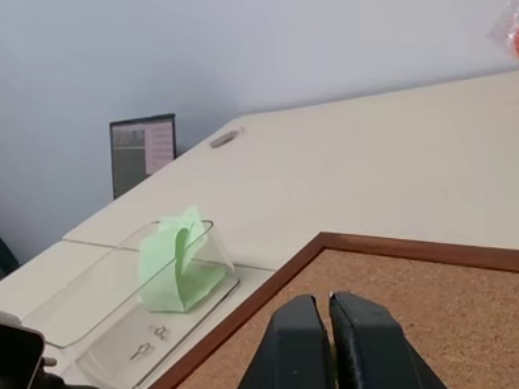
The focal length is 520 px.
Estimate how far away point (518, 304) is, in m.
0.254
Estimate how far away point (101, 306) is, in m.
0.479
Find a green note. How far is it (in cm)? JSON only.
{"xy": [176, 280], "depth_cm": 40.3}
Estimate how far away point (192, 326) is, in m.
0.385
